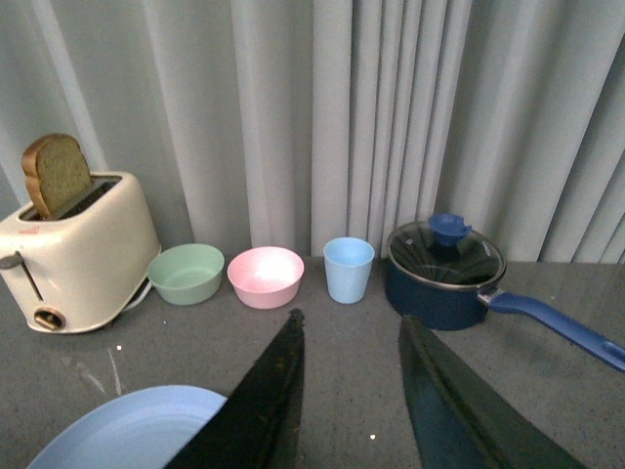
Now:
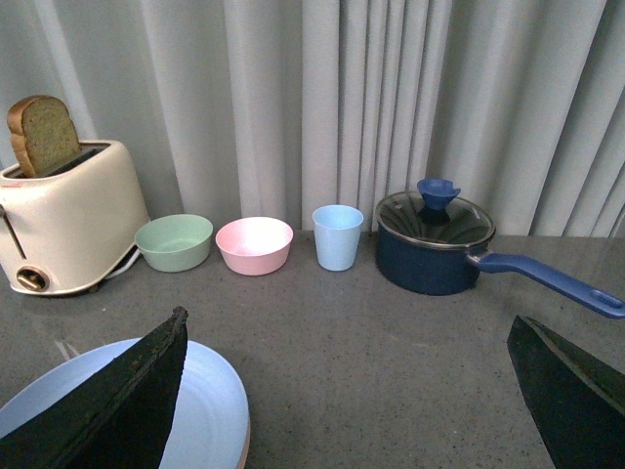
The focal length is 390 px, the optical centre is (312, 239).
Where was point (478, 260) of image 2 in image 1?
[488, 300]
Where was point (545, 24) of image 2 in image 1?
[558, 59]
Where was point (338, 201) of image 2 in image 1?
[348, 229]
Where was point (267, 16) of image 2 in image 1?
[278, 53]
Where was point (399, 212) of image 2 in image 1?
[411, 247]
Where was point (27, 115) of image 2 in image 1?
[41, 157]
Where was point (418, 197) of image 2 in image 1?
[428, 229]
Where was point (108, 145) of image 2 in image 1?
[119, 177]
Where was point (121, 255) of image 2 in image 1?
[134, 289]
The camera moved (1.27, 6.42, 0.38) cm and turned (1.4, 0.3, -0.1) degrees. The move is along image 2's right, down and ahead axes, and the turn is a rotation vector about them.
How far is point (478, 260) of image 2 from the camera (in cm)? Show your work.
Match in image 1: (488, 300)
Lens distortion: small
Without the rotation = (488, 300) rotated by (-1.4, -0.3, 0.1) degrees = (486, 310)
Shift in y = 310 - 260 = 50 px
Pixels from centre = 310 - 239 = 71 px
Depth = (focal length * move down - pixels from centre * move ahead) / shift = (390 * 6.42 - 71 * 0.38) / 50 = (2503.8 - 26.98) / 50 = 2476.82 / 50 = 49.5 cm
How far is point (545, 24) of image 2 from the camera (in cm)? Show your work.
Match in image 1: (558, 59)
Lens distortion: small
Without the rotation = (558, 59) rotated by (-1.4, -0.3, 0.1) degrees = (553, 71)
Shift in y = 71 - 24 = 47 px
Pixels from centre = 71 - 239 = -168 px
Depth = (focal length * move down - pixels from centre * move ahead) / shift = (390 * 6.42 - (-168) * 0.38) / 47 = (2503.8 - (-63.84)) / 47 = 2567.64 / 47 = 54.6 cm
